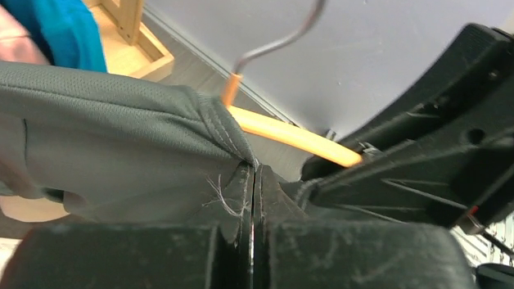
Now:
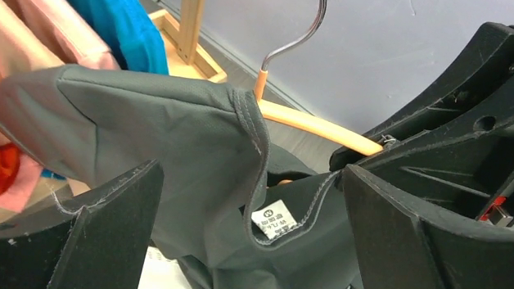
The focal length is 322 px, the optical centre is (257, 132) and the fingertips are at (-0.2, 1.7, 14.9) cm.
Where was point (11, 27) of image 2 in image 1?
out of view
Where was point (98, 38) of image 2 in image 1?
[11, 18]
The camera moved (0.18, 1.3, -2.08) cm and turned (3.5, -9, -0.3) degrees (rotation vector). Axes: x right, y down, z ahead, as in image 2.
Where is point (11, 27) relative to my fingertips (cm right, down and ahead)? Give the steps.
Match in image 1: out of view, so can't triangulate
Estimated depth ≈ 21.0 cm
Right of the camera ≈ -16.2 cm
Down from the camera ≈ -7.0 cm
Offset = (right, down, depth) - fingertips = (-16.2, -7.0, 21.0) - (-0.2, 1.7, 14.9) = (-16.0, -8.7, 6.1) cm
Would closing now pinch that exact spot? no
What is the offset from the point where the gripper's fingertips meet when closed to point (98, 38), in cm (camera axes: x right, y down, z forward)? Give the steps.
Match in image 1: (11, 18)
Lens distortion: small, but the shift is too small to rely on once the turn is undone
Estimated depth ≈ 24.3 cm
Right of the camera = (x - centre x) × depth / focal length = (98 - 257) × 24.3 / 322 = -12.0 cm
Down from the camera = (y - centre y) × depth / focal length = (38 - 132) × 24.3 / 322 = -7.1 cm
Offset = (right, down, depth) - fingertips = (-12.0, -7.1, 24.3) - (-0.2, 1.7, 14.9) = (-11.8, -8.8, 9.4) cm
Would closing now pinch that exact spot? no
